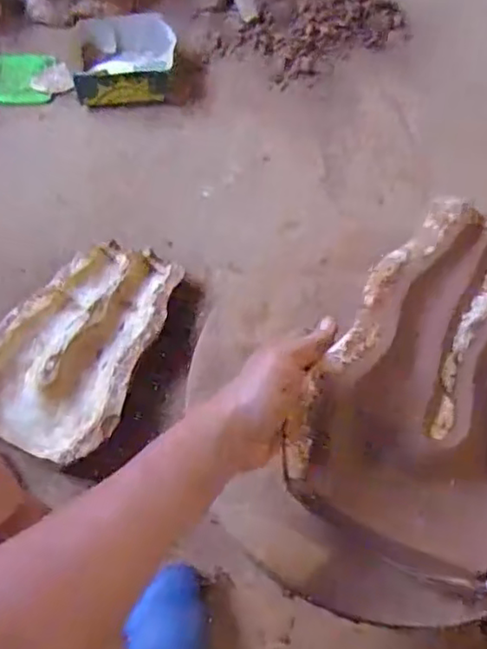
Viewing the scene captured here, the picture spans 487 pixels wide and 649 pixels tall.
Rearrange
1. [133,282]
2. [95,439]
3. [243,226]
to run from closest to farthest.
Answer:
1. [95,439]
2. [133,282]
3. [243,226]

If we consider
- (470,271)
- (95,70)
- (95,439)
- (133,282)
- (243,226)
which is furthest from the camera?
(95,70)

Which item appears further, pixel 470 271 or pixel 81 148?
pixel 81 148

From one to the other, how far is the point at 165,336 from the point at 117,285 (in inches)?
4.92

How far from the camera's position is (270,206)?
3.480 feet

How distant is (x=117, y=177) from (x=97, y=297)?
0.275m

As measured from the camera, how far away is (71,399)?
860 millimetres

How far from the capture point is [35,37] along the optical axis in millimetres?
1188

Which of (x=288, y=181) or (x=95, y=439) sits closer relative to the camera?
(x=95, y=439)

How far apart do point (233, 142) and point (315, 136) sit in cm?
14.8

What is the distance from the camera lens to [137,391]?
0.853 meters

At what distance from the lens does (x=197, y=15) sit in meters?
1.274

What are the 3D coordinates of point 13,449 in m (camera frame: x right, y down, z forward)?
(-0.319, 0.173, 0.858)

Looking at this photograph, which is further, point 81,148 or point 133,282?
point 81,148

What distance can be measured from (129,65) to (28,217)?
367mm

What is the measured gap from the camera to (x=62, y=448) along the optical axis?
2.707 ft

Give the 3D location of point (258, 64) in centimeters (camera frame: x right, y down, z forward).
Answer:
(2.8, -48.9, 116.2)

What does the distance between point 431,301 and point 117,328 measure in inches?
18.94

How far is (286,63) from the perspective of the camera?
3.787 ft

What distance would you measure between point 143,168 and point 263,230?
252mm

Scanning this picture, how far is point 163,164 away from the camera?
110.8 centimetres

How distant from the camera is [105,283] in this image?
0.941m

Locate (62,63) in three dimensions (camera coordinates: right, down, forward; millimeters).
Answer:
(-348, -502, 1185)
